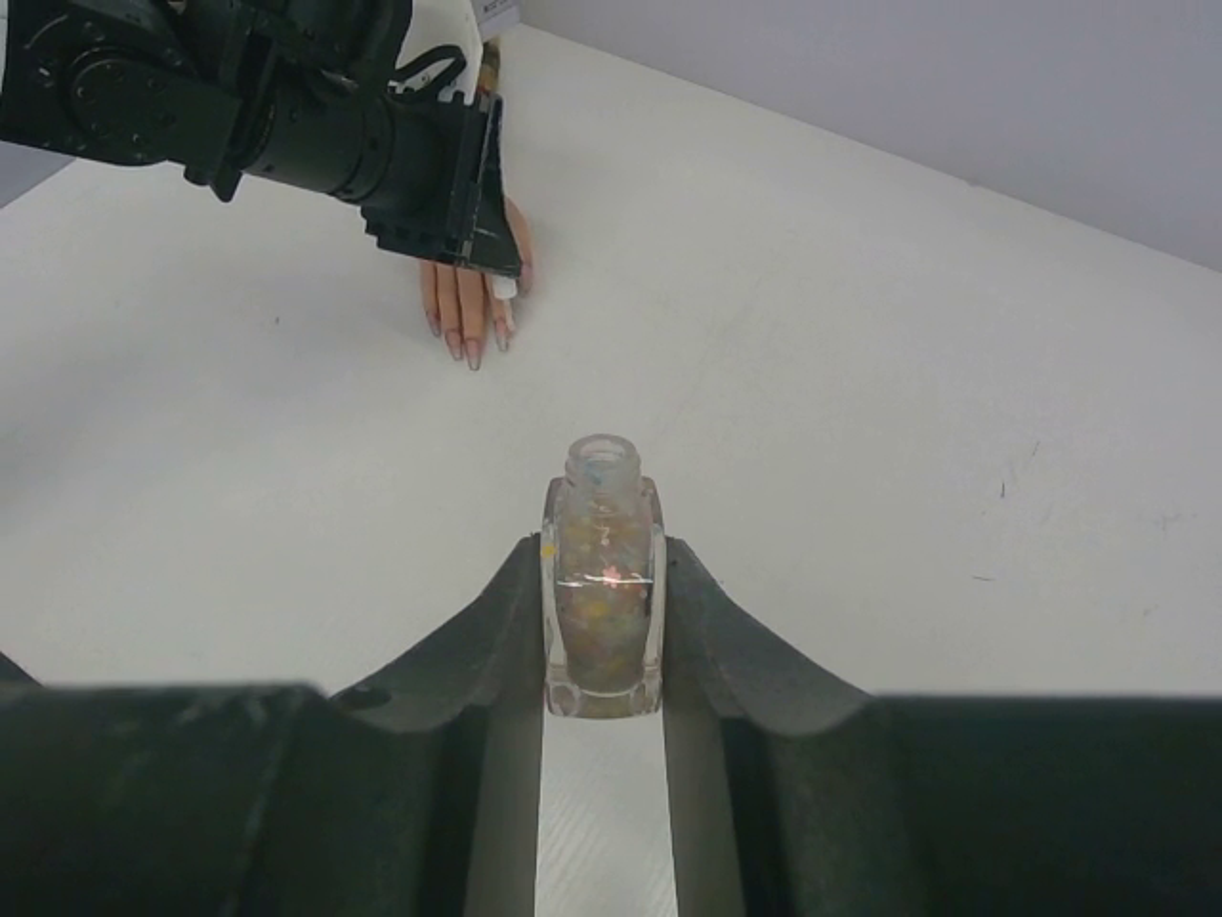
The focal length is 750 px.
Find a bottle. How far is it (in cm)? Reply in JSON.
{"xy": [604, 539], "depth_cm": 12.1}
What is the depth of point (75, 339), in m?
0.552
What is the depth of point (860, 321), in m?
0.559
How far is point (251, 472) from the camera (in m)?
0.492
